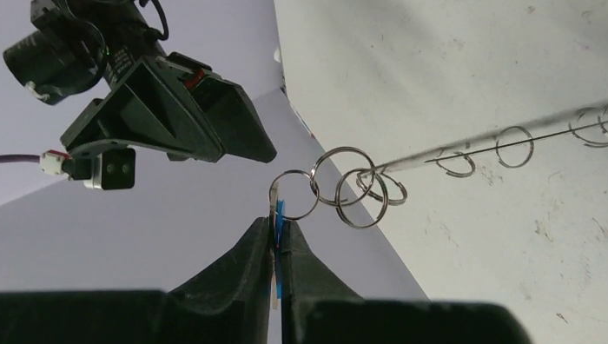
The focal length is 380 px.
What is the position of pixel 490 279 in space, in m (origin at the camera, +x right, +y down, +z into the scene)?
(0.220, 0.127, 0.444)

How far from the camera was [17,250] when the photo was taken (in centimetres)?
76.8

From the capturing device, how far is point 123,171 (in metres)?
0.355

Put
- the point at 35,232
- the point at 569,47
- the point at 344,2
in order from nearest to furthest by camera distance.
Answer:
1. the point at 569,47
2. the point at 344,2
3. the point at 35,232

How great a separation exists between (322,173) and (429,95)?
467mm

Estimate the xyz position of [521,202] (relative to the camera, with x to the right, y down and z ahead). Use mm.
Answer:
(197, 28, 344)

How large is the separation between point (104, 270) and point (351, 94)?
0.593m

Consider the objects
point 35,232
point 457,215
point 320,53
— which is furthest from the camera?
point 35,232

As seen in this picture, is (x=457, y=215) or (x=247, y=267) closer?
(x=247, y=267)

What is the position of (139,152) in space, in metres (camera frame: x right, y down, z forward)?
(-0.400, -0.047, 0.899)

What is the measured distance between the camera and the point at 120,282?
2.372 ft

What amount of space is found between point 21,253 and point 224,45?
622mm

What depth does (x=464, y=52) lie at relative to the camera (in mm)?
329

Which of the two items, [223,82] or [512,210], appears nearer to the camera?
[223,82]

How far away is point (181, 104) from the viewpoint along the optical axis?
24.7cm

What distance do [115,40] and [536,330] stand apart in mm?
498

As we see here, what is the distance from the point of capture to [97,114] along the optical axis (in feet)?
0.843

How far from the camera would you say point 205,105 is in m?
0.336

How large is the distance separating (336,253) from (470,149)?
422 mm

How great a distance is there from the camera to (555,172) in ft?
0.971

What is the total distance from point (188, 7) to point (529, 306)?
2.387 feet

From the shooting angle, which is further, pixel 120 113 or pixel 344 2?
pixel 344 2

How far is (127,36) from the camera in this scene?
303 millimetres
